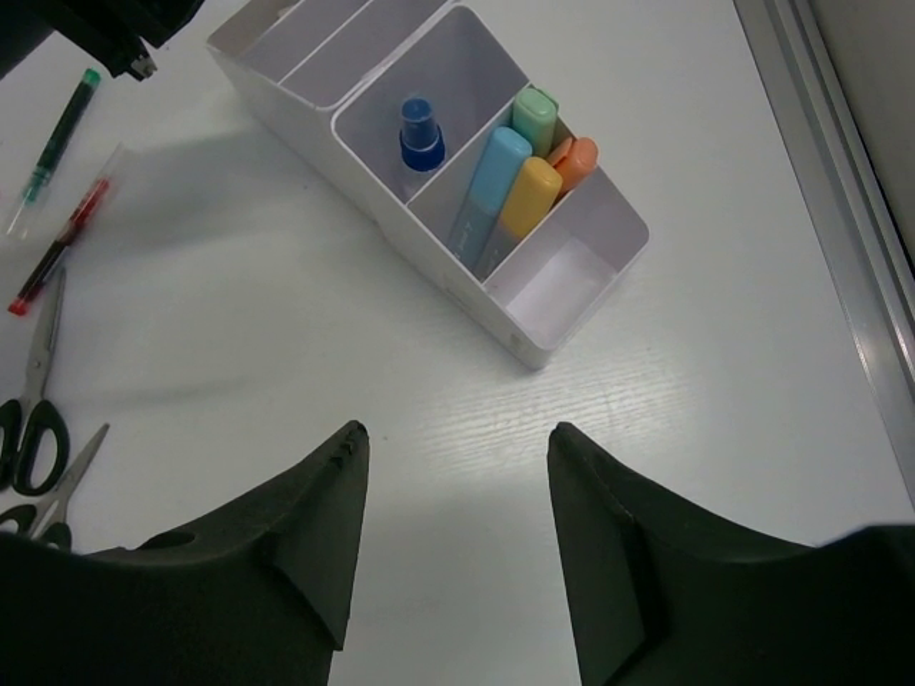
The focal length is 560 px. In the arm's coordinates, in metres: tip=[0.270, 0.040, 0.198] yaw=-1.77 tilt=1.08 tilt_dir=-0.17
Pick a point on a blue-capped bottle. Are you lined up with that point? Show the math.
Blue-capped bottle: at (423, 150)
Where the gripper would land if lowered straight down: (479, 464)
Offset right in the image ≈ -0.022 m
Offset up in the image ≈ 0.151 m
Image right, in the arm's axes = (cos(yaw), sin(yaw)) = (cos(-1.77), sin(-1.77)) = (-0.198, -0.980)
Image up, in the arm's axes = (-sin(yaw), cos(yaw)) = (0.980, -0.198)
Move = offset right × image right + offset up × image up = -0.022 × (-0.198, -0.980) + 0.151 × (0.980, -0.198) = (0.152, -0.008) m
Target = tip + move = (0.270, 0.040) + (0.152, -0.008) = (0.422, 0.032) m
Length of the move = √(0.152² + (-0.008)²) = 0.152 m
Lined up (within 0.02 m)? 0.152 ≥ 0.02, so no
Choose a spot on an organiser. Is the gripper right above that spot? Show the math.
Organiser: at (325, 70)
Where the gripper would land if lowered straight down: (479, 464)
Offset right in the image ≈ -0.076 m
Offset up in the image ≈ 0.202 m
Image right, in the arm's axes = (cos(yaw), sin(yaw)) = (cos(-1.77), sin(-1.77)) = (-0.198, -0.980)
Image up, in the arm's axes = (-sin(yaw), cos(yaw)) = (0.980, -0.198)
Move = offset right × image right + offset up × image up = -0.076 × (-0.198, -0.980) + 0.202 × (0.980, -0.198) = (0.213, 0.034) m
Target = tip + move = (0.270, 0.040) + (0.213, 0.034) = (0.483, 0.074) m
Length of the move = √(0.213² + 0.034²) = 0.216 m
Lined up (within 0.02 m)? 0.216 ≥ 0.02, so no
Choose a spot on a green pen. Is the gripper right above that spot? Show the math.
Green pen: at (33, 193)
Where the gripper would land if lowered straight down: (479, 464)
Offset right in the image ≈ -0.320 m
Offset up in the image ≈ 0.194 m
Image right, in the arm's axes = (cos(yaw), sin(yaw)) = (cos(-1.77), sin(-1.77)) = (-0.198, -0.980)
Image up, in the arm's axes = (-sin(yaw), cos(yaw)) = (0.980, -0.198)
Move = offset right × image right + offset up × image up = -0.320 × (-0.198, -0.980) + 0.194 × (0.980, -0.198) = (0.253, 0.275) m
Target = tip + move = (0.270, 0.040) + (0.253, 0.275) = (0.523, 0.315) m
Length of the move = √(0.253² + 0.275²) = 0.374 m
Lined up (within 0.02 m)? 0.374 ≥ 0.02, so no
